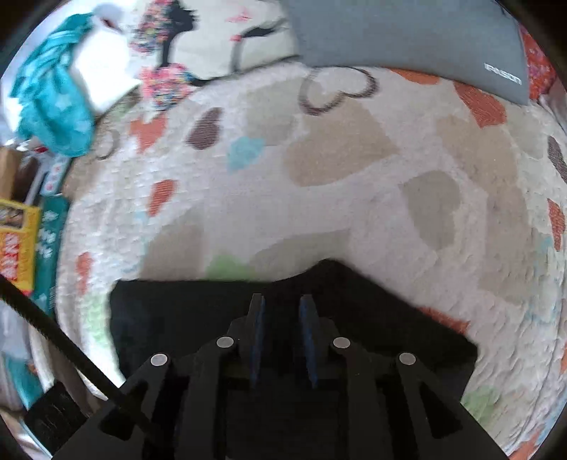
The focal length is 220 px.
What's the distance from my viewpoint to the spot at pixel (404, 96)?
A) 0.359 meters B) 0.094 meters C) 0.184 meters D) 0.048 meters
C

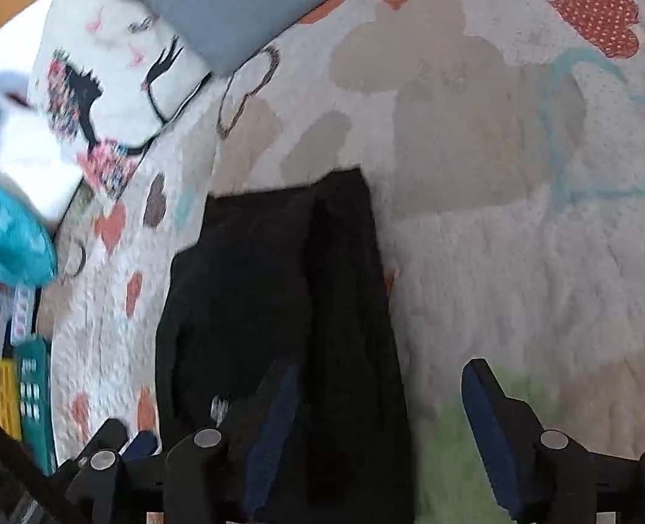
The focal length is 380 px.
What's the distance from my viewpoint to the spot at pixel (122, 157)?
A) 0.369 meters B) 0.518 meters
B

